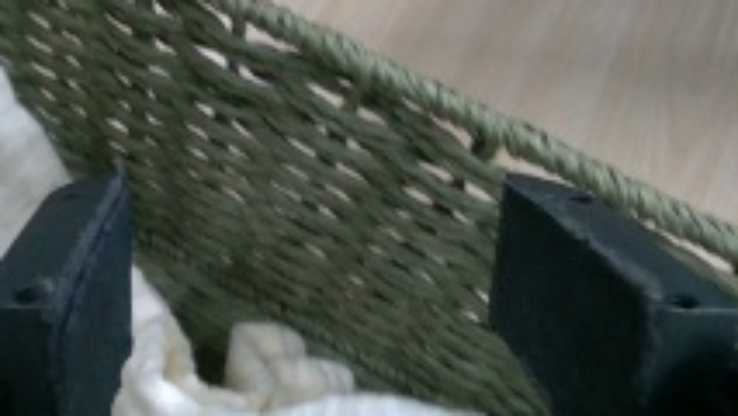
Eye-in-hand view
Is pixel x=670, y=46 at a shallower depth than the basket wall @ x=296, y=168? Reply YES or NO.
NO
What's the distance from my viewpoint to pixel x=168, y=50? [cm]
16.8 cm
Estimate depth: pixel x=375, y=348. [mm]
228 mm
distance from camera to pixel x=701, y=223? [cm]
14.2 cm
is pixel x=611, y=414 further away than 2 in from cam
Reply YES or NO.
YES
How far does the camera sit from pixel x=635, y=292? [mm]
77 mm
